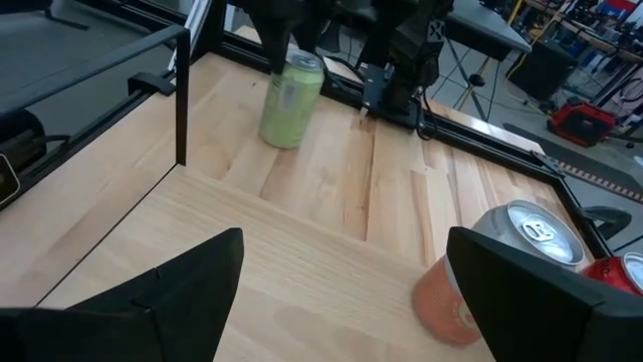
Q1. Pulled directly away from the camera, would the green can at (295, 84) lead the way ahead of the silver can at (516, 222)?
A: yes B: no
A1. A

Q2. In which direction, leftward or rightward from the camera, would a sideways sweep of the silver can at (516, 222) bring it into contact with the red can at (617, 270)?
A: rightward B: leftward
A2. A

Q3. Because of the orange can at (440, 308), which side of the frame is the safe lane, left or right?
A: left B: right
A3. A

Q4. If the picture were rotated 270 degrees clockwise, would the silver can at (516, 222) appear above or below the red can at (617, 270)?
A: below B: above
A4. A

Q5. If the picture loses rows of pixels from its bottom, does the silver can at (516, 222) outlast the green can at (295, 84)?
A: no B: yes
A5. A

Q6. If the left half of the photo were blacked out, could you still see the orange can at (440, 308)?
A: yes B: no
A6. A

